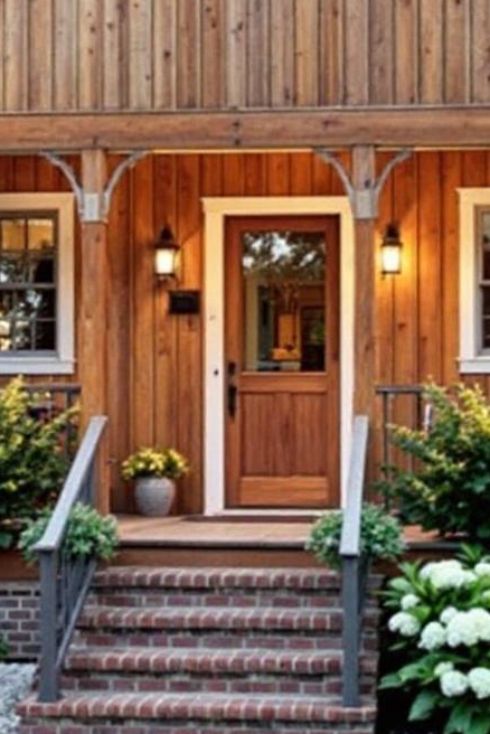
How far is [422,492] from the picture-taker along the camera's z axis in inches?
317

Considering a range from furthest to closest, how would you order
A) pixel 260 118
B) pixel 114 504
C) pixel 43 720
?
pixel 114 504, pixel 260 118, pixel 43 720

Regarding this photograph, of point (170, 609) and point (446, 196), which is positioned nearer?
point (170, 609)

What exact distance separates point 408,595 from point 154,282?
3.83 metres

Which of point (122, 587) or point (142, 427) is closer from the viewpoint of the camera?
point (122, 587)

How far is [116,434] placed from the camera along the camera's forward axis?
10.1m

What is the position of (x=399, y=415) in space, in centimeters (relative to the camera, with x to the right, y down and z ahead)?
(113, 36, 983)

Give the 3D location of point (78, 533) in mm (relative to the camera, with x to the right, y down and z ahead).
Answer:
(-964, 963, 7795)

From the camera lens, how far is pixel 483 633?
668 centimetres

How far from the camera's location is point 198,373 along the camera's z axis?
1016 centimetres

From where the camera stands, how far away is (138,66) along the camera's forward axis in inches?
339

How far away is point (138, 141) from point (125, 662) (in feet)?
10.7

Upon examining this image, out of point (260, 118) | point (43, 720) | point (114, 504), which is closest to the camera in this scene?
point (43, 720)

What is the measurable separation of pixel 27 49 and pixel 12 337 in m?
2.42

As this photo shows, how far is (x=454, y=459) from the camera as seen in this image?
8062mm

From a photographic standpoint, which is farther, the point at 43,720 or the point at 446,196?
the point at 446,196

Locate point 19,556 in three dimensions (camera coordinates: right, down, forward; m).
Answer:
(-1.42, 1.19, 8.47)

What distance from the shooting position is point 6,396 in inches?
336

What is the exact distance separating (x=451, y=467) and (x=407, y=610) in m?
1.10

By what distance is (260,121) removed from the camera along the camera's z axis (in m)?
8.48

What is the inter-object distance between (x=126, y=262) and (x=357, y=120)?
97.9 inches

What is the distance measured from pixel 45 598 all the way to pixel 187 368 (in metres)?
3.25

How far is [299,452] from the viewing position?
10.2 meters
